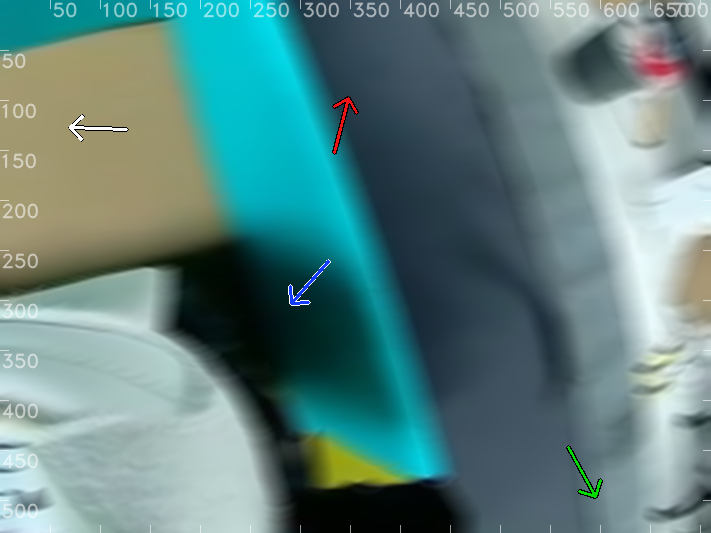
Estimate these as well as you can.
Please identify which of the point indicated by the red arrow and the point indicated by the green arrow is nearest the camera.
point indicated by the red arrow
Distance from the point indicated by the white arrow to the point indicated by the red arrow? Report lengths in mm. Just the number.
173
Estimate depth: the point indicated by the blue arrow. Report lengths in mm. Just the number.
218
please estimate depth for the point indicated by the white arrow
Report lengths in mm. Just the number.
233
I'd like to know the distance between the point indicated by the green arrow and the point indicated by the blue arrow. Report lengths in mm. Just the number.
345
